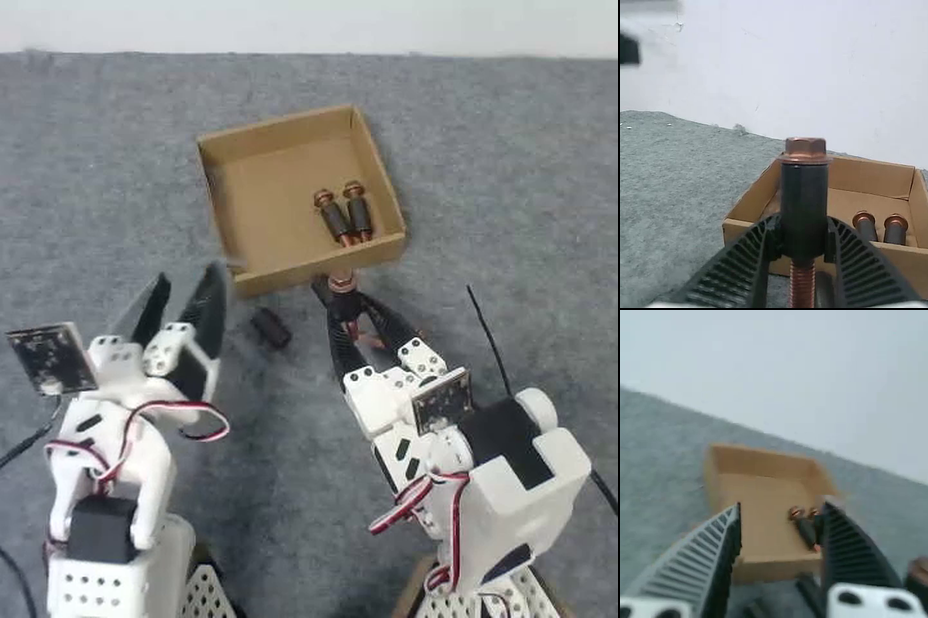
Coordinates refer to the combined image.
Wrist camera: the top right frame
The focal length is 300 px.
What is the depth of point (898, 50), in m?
0.414
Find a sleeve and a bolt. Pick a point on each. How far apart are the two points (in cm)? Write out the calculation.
Sleeve: pixel (803, 207), depth ≈ 11.1 cm
Bolt: pixel (804, 148), depth ≈ 11.3 cm
Gap across the image ≈ 2.2 cm
Depth gap = 11.3 - 11.1 = 0.2 cm
Total distance = √(gap across the image² + depth gap²) = √(2.2² + 0.2²) = 2.2 cm
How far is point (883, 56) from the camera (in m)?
0.424
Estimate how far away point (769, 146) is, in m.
0.476
